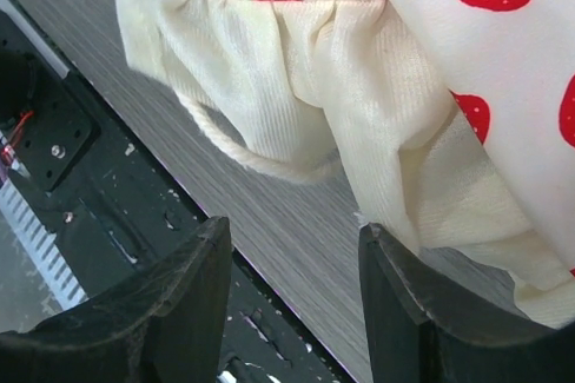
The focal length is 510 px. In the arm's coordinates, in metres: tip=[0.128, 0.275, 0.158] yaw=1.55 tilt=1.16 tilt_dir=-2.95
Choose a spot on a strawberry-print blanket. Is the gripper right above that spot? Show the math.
Strawberry-print blanket: at (533, 40)
Spot straight below the gripper: (414, 262)
Gap right in the image ≈ 0.069 m
Gap up in the image ≈ 0.041 m
Image right, in the arm's axes = (cos(yaw), sin(yaw)) = (cos(1.55), sin(1.55)) = (0.021, 1.000)
Image up, in the arm's axes = (-sin(yaw), cos(yaw)) = (-1.000, 0.021)
Move = gap right · image right + gap up · image up = 0.069 · (0.021, 1.000) + 0.041 · (-1.000, 0.021) = (-0.040, 0.070) m
New position = tip + move = (0.128, 0.275) + (-0.040, 0.070) = (0.088, 0.345) m
Length of the move = √((-0.040)² + 0.070²) = 0.081 m
Lined up (within 0.02 m)? 0.081 ≥ 0.02, so no
